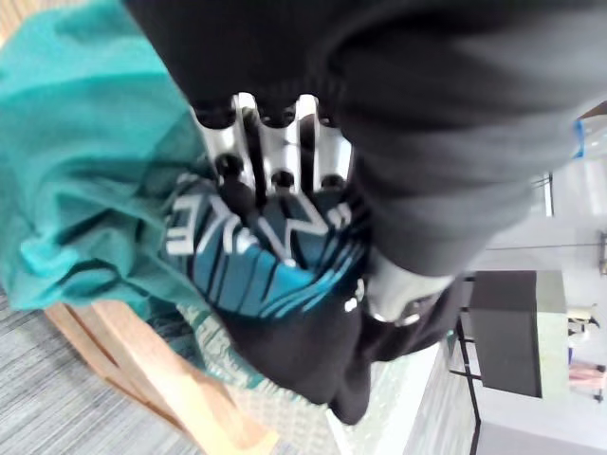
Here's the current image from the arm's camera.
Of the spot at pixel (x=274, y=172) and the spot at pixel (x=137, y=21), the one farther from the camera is the spot at pixel (x=274, y=172).
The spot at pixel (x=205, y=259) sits 0.09 meters from the camera.
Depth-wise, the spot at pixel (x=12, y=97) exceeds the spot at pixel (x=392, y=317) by 0.03 meters.
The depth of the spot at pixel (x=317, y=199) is 0.10 meters.
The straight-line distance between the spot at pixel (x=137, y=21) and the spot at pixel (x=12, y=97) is 0.12 meters.
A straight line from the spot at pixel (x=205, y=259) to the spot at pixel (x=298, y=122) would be 0.05 meters long.
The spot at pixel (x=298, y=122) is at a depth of 0.09 meters.
